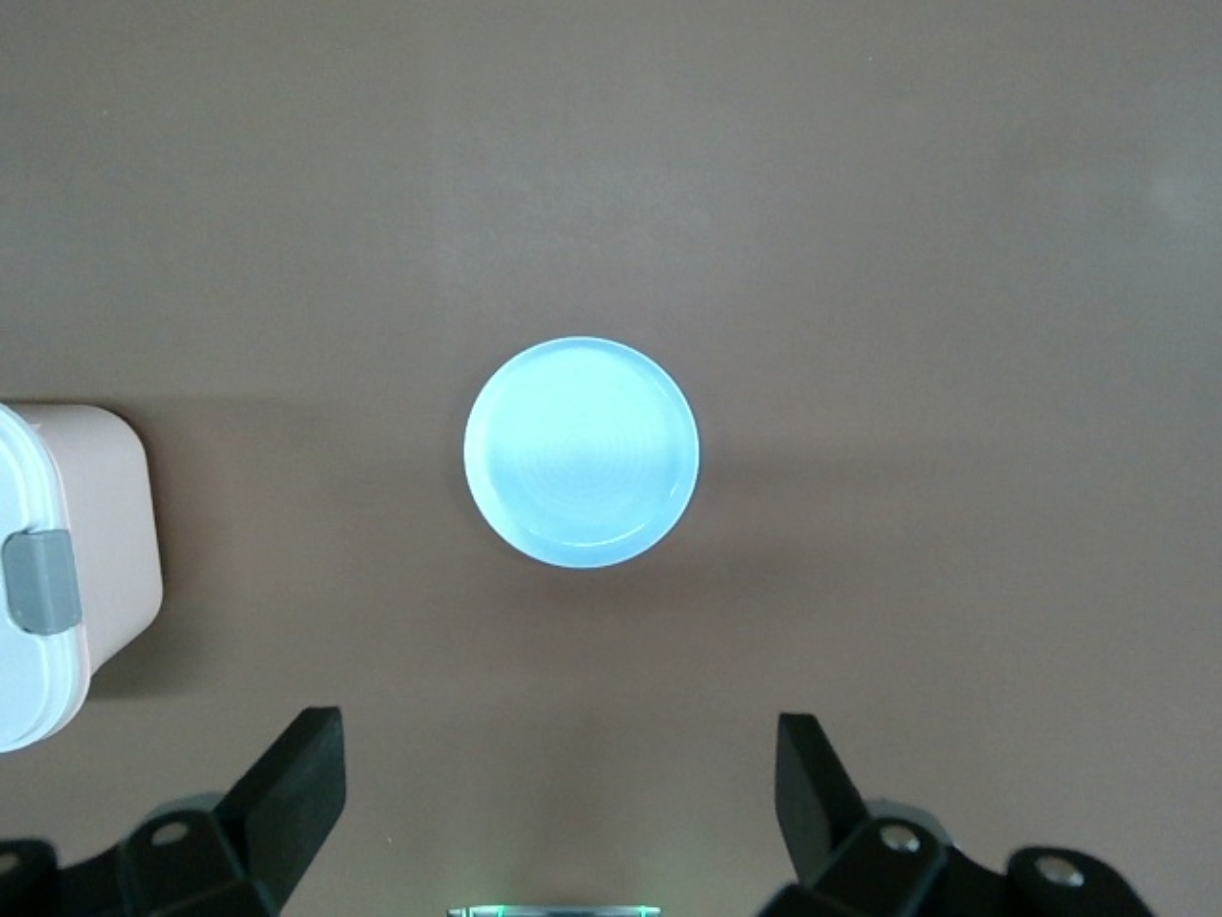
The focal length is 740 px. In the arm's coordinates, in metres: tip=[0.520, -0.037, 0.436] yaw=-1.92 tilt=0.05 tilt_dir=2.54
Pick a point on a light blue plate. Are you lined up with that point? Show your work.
Light blue plate: at (583, 447)
Where the gripper would land: (603, 447)
Offset right in the image ~ -0.016 m
Offset up in the image ~ 0.001 m
Image right, in the arm's axes = (cos(yaw), sin(yaw)) = (cos(-1.92), sin(-1.92)) = (-0.342, -0.940)
Image up, in the arm's axes = (-sin(yaw), cos(yaw)) = (0.940, -0.342)
Move = offset right * image right + offset up * image up = -0.016 * (-0.342, -0.940) + 0.001 * (0.940, -0.342) = (0.006, 0.015) m
New position = tip + move = (0.520, -0.037) + (0.006, 0.015) = (0.526, -0.022) m
Length of the move = sqrt(0.006**2 + 0.015**2) = 0.016 m
Lined up (within 0.02 m)? 0.016 < 0.02, so yes
